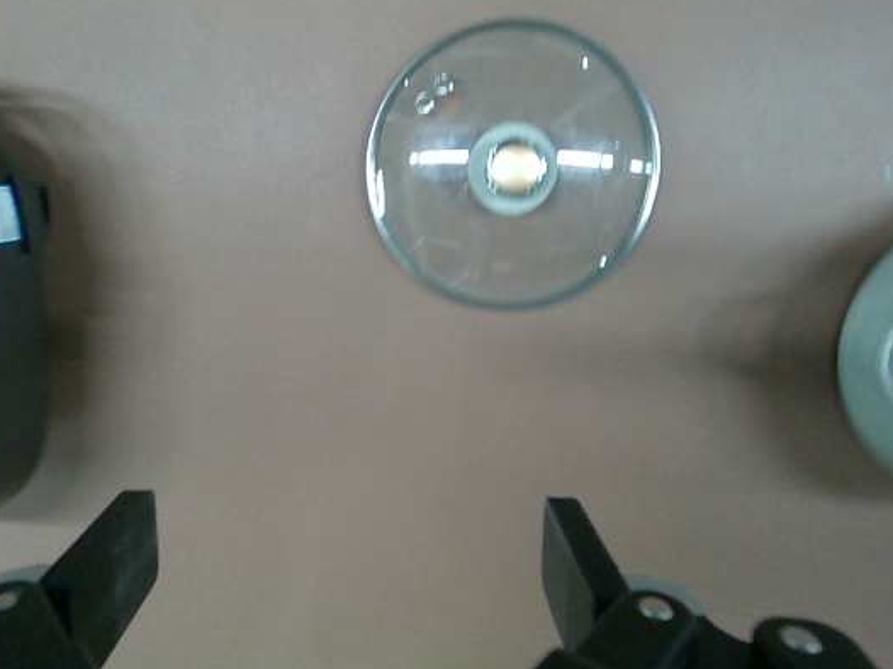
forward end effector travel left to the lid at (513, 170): 0.400 m
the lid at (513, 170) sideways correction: 0.111 m to the right
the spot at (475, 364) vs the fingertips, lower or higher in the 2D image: Higher
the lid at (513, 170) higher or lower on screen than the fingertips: Higher
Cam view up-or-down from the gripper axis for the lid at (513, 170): Up
